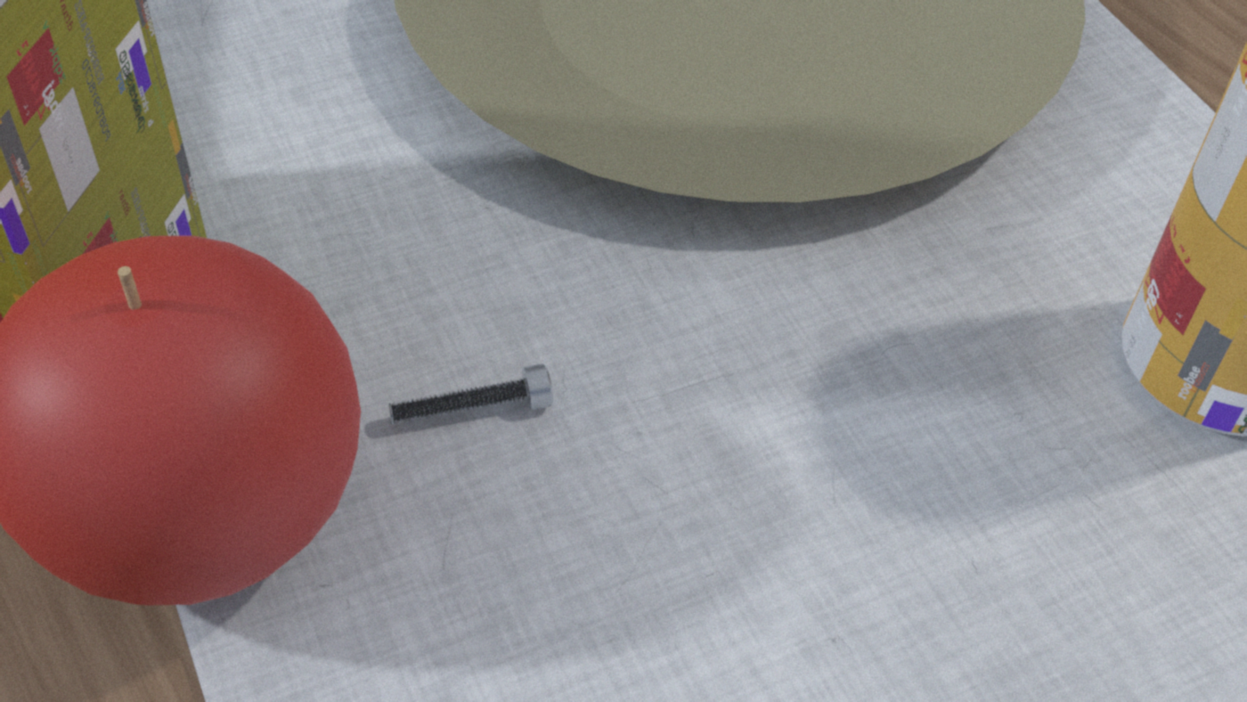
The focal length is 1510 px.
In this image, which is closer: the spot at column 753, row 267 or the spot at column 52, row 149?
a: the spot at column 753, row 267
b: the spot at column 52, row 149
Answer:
b: the spot at column 52, row 149
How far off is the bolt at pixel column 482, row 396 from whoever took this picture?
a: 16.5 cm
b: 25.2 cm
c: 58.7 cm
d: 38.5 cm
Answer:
d: 38.5 cm
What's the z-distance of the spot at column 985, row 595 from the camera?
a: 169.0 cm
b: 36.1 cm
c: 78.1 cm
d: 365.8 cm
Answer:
b: 36.1 cm
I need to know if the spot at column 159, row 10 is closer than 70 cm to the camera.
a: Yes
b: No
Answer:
a: Yes
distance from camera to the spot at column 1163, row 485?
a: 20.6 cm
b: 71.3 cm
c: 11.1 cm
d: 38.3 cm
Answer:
d: 38.3 cm
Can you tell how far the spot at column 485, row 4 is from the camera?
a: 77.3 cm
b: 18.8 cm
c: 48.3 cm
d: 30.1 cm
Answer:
c: 48.3 cm
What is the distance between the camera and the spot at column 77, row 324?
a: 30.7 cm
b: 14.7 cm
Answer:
a: 30.7 cm
